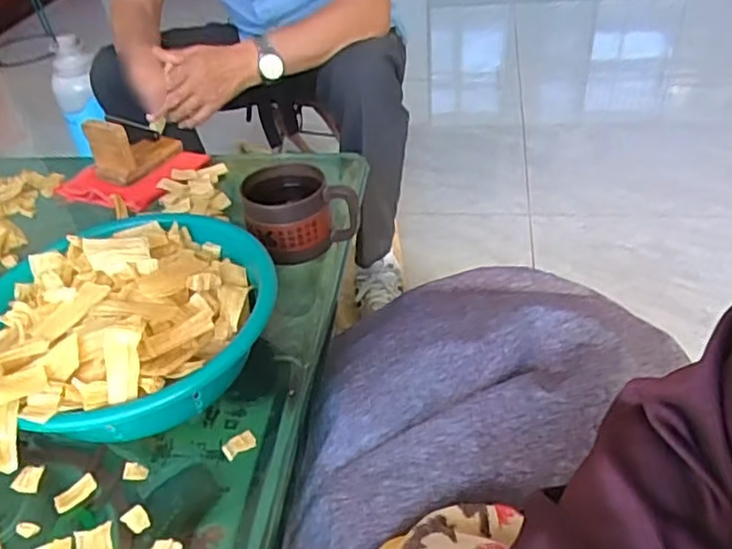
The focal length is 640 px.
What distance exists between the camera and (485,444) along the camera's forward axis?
0.526 m

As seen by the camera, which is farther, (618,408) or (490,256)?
(490,256)

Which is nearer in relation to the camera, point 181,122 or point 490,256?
point 181,122

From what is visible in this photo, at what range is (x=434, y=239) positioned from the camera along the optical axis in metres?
1.621

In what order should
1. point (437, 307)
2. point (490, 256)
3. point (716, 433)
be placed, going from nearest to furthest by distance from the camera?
point (716, 433)
point (437, 307)
point (490, 256)

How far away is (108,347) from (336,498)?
213mm

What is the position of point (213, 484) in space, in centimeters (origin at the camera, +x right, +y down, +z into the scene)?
(-20.4, 28.2, 83.2)

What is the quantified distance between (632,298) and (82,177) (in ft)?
3.474

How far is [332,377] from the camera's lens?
0.667 m

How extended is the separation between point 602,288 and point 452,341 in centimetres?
85.5

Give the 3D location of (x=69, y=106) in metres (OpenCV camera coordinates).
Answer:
(-0.786, -0.443, 1.720)

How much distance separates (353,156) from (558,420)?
0.521 metres

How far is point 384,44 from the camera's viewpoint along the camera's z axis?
1.100m

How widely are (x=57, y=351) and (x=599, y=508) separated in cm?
39.8

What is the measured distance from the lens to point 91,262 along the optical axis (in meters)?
0.577

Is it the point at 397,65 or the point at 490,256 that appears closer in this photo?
the point at 397,65

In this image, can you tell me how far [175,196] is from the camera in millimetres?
839

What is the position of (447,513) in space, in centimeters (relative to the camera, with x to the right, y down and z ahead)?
(6.0, 17.6, 45.9)

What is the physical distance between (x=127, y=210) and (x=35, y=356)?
382 millimetres

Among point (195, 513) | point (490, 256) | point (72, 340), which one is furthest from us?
point (490, 256)

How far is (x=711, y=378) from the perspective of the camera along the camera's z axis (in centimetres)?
30.7

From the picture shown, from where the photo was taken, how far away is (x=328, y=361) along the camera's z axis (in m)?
0.732

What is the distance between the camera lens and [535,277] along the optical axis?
850mm
